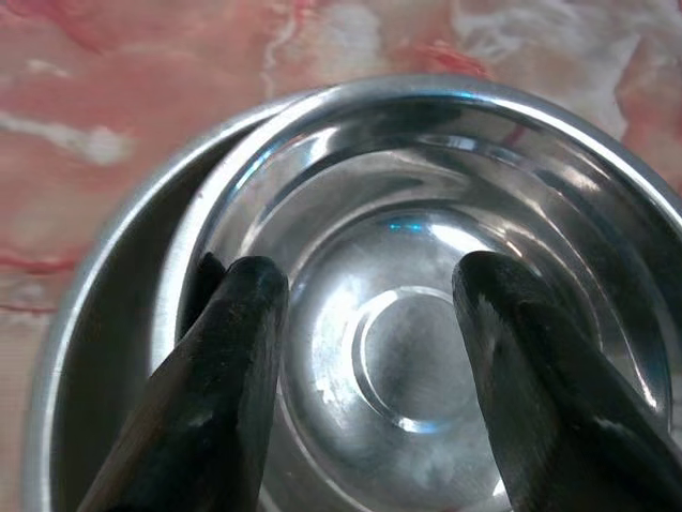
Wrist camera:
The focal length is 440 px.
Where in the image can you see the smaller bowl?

x=426, y=310

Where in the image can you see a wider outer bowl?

x=95, y=321

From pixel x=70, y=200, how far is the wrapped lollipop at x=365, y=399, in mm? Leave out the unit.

no wrapped lollipop in view

